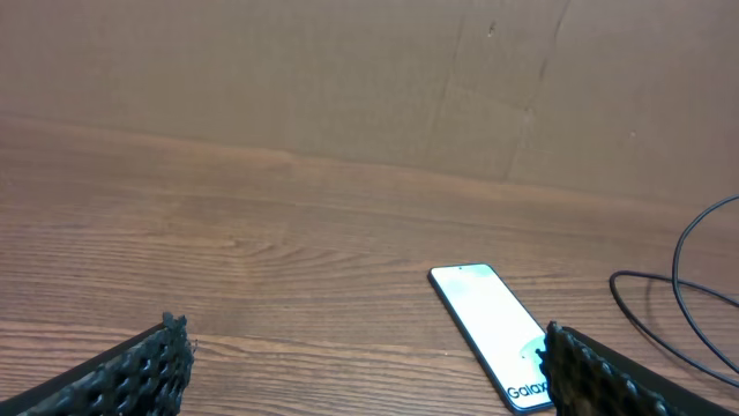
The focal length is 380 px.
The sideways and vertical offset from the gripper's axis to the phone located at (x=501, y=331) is 0.117 m right and 0.172 m down.
